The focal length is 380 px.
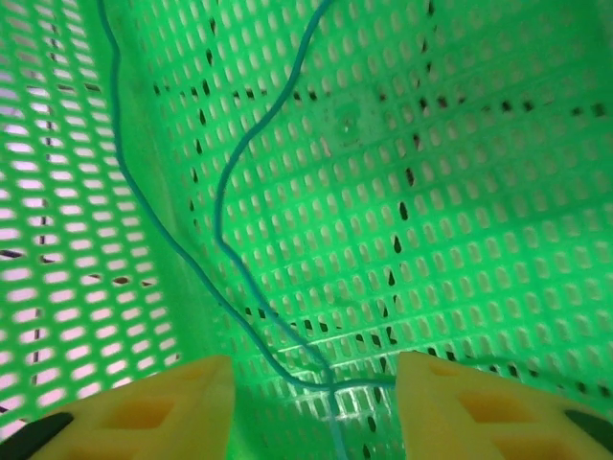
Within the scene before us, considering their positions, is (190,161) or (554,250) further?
(190,161)

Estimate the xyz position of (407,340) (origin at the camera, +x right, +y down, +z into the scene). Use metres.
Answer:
(0.042, 0.044, 0.156)

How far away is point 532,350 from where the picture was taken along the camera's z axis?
0.141m

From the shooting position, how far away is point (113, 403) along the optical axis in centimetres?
6.9

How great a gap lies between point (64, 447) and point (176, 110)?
0.516 feet

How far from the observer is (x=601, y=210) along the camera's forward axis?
0.131 metres

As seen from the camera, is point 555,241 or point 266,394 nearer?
point 555,241

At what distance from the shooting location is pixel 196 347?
0.175m

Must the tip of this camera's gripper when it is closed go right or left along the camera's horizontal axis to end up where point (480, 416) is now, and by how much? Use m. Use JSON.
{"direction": "right", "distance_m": 0.031}

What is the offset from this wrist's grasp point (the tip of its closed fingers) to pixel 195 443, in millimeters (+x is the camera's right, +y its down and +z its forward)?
(-22, 4, -24)

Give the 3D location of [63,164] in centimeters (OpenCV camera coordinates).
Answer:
(-9.6, -2.8, 14.8)

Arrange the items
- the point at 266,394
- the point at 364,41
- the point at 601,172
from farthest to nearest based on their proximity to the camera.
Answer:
the point at 266,394
the point at 364,41
the point at 601,172

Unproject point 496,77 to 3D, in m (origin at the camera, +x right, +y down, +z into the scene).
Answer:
(0.071, -0.058, 0.139)

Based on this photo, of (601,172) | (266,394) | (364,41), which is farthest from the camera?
(266,394)

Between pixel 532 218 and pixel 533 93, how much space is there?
4.5cm

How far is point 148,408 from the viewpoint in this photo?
0.071 m

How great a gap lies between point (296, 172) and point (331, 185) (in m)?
0.017

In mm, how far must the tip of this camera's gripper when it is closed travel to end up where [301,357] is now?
79

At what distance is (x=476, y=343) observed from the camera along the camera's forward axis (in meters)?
0.147

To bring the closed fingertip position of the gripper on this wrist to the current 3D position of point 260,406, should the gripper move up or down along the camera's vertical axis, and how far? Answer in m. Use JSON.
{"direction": "down", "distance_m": 0.047}

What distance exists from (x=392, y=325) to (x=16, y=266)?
5.50 inches

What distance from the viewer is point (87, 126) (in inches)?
6.32

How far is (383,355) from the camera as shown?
0.521 ft

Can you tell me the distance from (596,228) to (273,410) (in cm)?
15.0

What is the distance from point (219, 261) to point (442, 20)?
0.137 m

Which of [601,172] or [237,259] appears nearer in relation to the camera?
[601,172]

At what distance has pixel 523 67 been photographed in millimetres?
136
